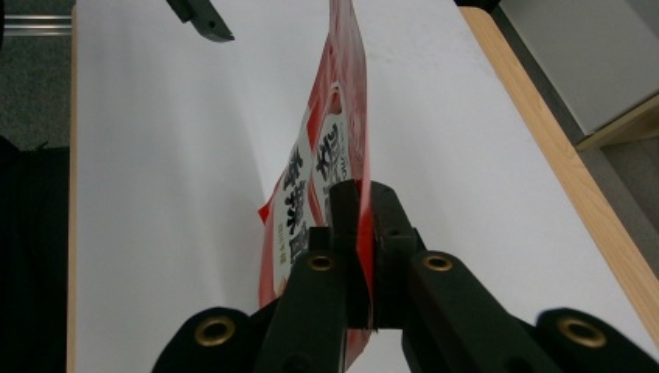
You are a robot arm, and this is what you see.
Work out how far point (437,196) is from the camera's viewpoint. 35 centimeters
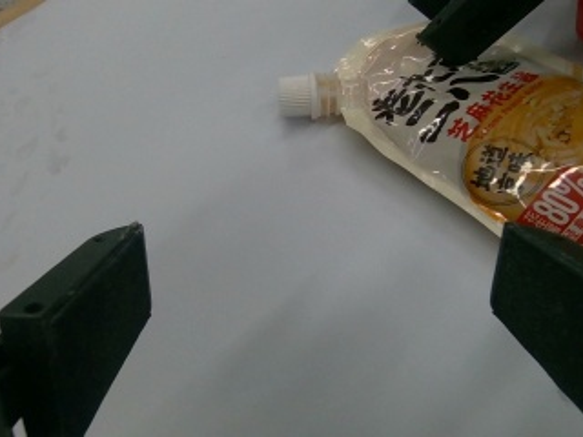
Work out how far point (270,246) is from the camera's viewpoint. 15 centimeters
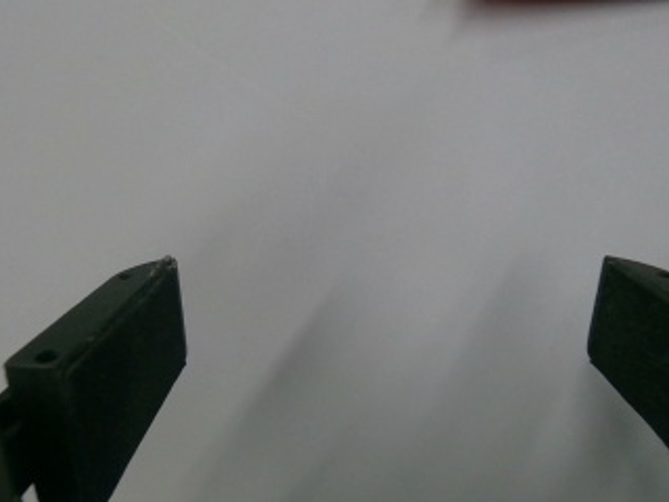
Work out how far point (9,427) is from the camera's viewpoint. 6 centimeters
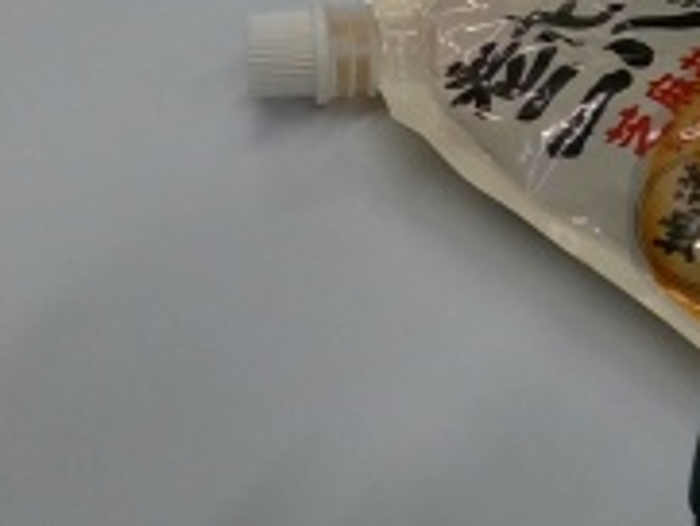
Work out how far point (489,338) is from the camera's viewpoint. 15 centimeters
